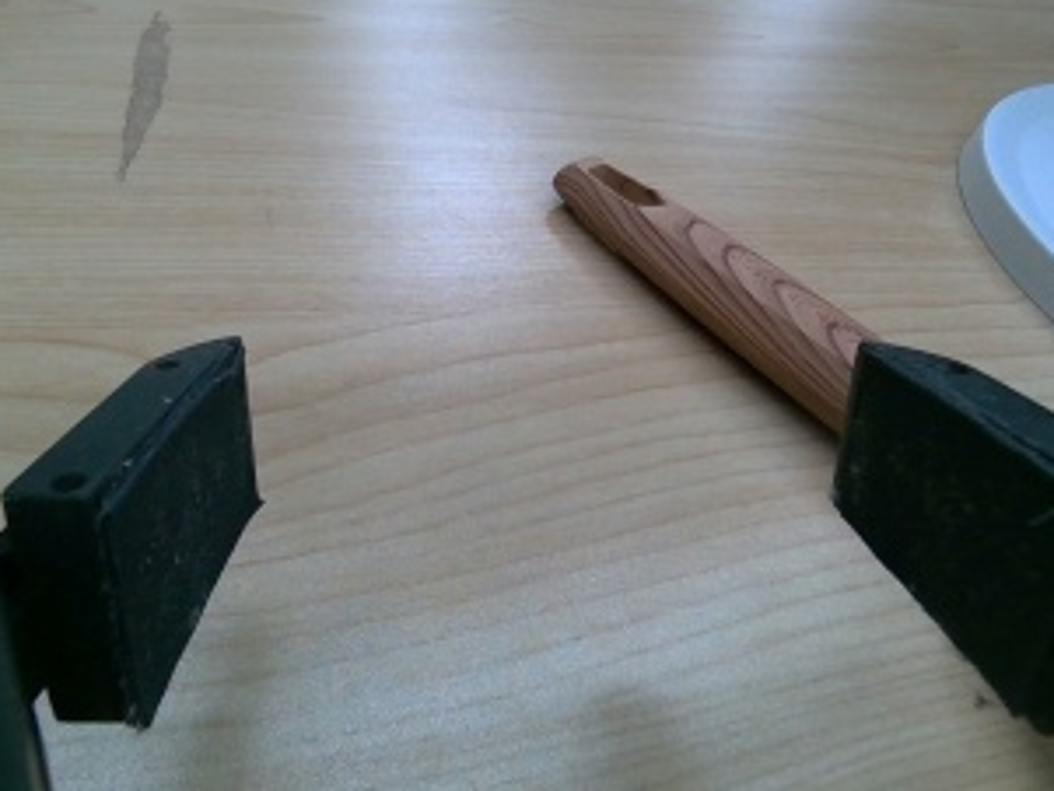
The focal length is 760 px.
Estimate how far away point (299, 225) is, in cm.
18.4
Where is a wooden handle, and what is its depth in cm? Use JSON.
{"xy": [775, 323], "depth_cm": 16.0}
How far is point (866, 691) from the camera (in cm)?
12.4
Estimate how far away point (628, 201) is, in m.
0.186
